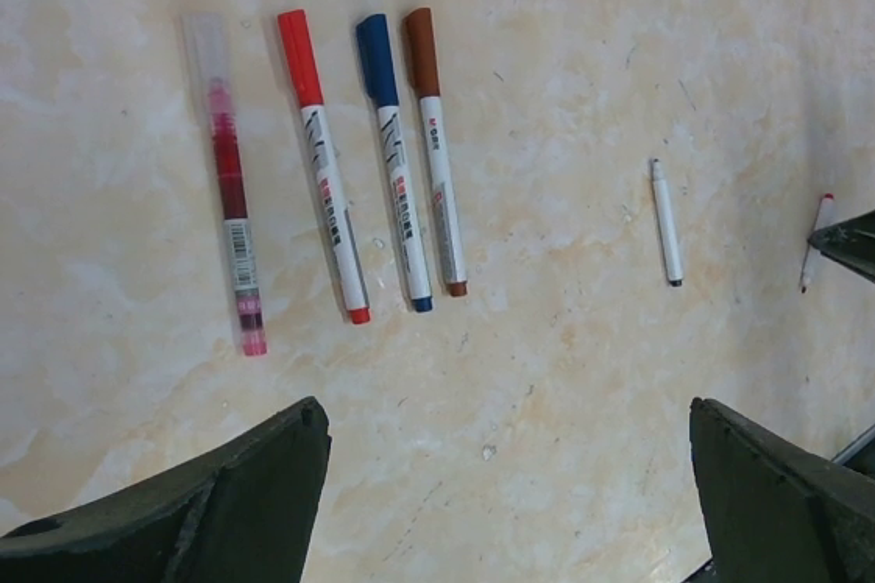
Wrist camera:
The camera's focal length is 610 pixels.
Pulling the red cap at 292,24 to centre it in the picture: is the leading edge its right or left side? Format: JSON

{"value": "right"}

If air were blown at the red cap at 292,24 from the photo's middle outward, which way would the red cap at 292,24 be pushed, left or right? Format: JSON

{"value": "left"}

